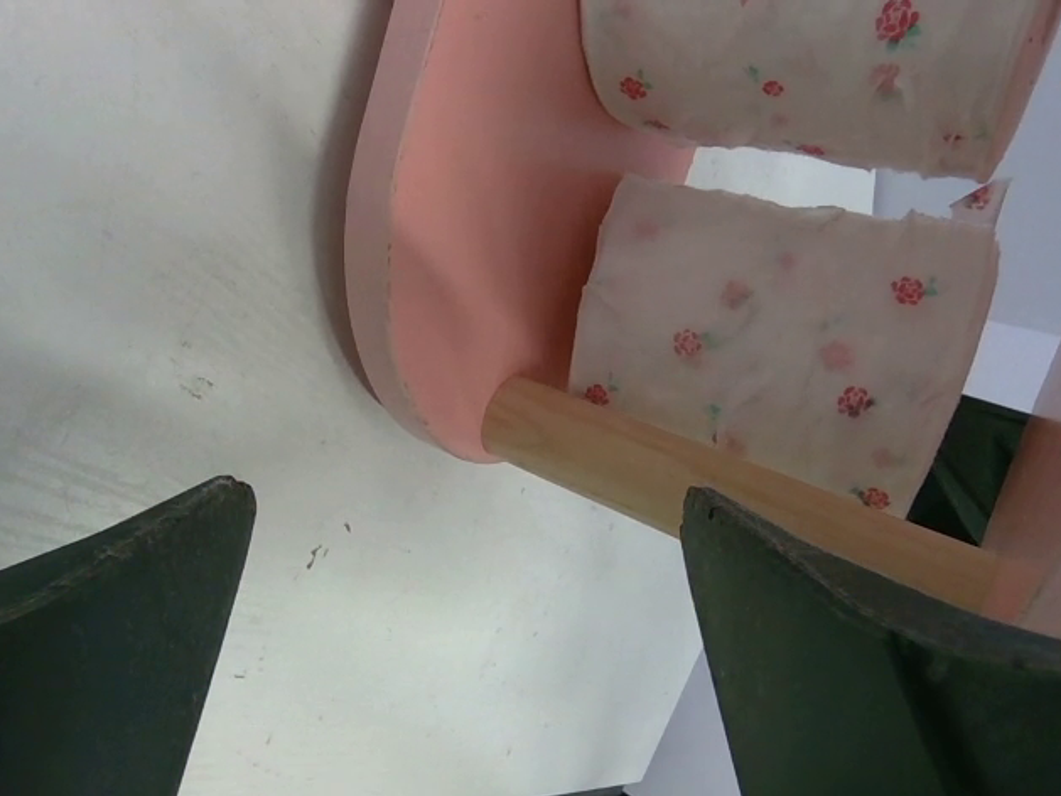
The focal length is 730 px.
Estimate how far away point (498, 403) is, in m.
0.248
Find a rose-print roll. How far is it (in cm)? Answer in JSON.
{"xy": [783, 321], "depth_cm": 21.4}
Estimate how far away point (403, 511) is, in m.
0.282
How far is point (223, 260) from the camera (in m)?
0.181
